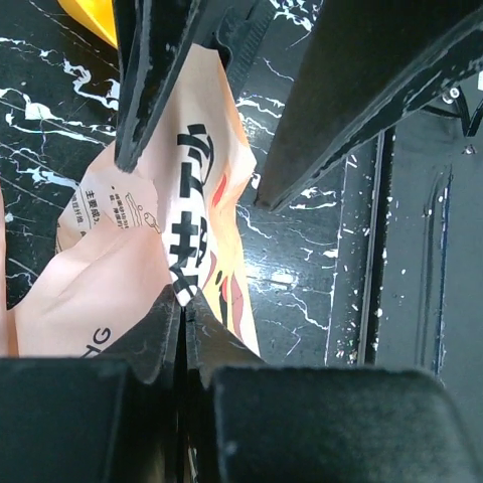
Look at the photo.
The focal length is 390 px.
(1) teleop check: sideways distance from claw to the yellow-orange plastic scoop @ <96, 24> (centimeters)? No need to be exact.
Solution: 6 centimeters to the left.
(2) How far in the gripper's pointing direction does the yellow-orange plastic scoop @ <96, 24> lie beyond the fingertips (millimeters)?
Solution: 182 millimeters.
